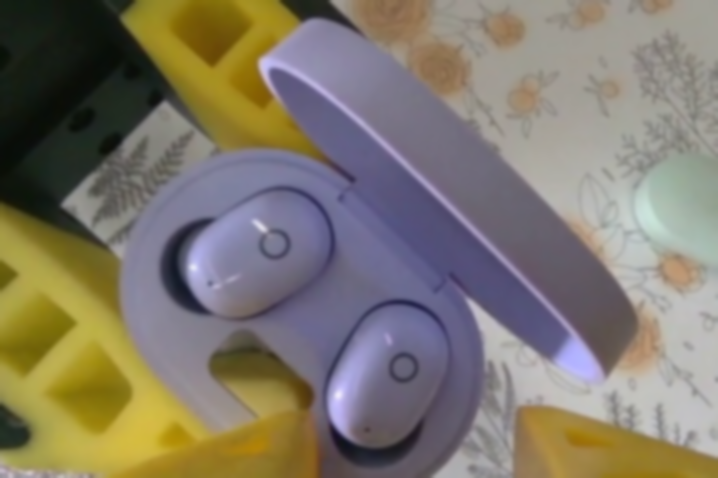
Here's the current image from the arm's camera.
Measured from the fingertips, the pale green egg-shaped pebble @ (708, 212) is 0.22 m away.
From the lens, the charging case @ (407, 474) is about 0.10 m away.
